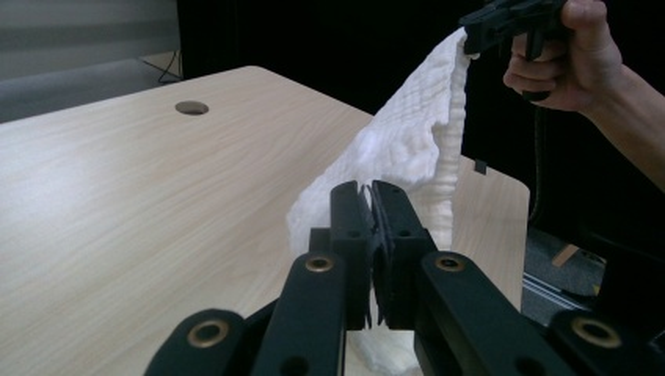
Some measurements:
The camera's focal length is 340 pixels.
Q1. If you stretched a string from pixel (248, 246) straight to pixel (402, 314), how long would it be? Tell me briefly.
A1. Looks like 27.8 centimeters.

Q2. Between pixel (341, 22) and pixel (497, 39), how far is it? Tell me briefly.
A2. The distance is about 101.4 centimeters.

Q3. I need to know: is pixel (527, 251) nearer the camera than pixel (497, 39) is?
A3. No.

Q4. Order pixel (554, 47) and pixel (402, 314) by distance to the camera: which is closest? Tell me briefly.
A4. That's pixel (402, 314).

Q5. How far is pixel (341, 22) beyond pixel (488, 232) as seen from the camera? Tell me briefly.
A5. Pixel (341, 22) is 71.9 centimeters farther back.

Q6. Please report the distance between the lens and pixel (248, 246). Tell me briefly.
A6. Maybe 33.7 centimeters.

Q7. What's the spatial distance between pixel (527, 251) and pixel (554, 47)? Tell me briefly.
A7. Straight line: 147.7 centimeters.

